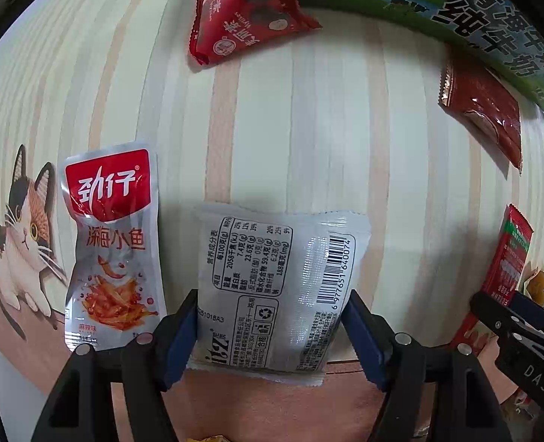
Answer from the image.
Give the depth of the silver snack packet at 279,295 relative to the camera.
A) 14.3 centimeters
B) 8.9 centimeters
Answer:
B) 8.9 centimeters
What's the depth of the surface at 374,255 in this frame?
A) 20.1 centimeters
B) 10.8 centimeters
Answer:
B) 10.8 centimeters
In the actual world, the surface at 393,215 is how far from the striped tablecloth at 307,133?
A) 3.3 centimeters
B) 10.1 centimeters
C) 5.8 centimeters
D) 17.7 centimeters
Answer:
C) 5.8 centimeters
